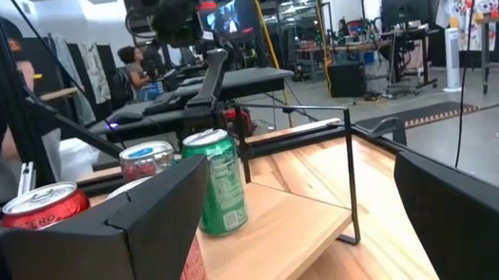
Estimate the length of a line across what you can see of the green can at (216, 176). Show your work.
Physical size ≈ 12.6 cm
Edges: (204, 131), (231, 230)
Size in the image = √((231 - 204)² + (230 - 131)²) = 103 px
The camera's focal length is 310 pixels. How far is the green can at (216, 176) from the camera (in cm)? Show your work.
Distance from the camera = focal length × physical size / size in the image = 310 × 12.6 / 103 = 37.9 cm
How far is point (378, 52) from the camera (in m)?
4.77
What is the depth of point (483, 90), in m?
3.87
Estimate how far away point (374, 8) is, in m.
5.14
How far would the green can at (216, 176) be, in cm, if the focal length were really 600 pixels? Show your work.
Distance from the camera = focal length × physical size / size in the image = 600 × 12.6 / 103 = 73.4 cm
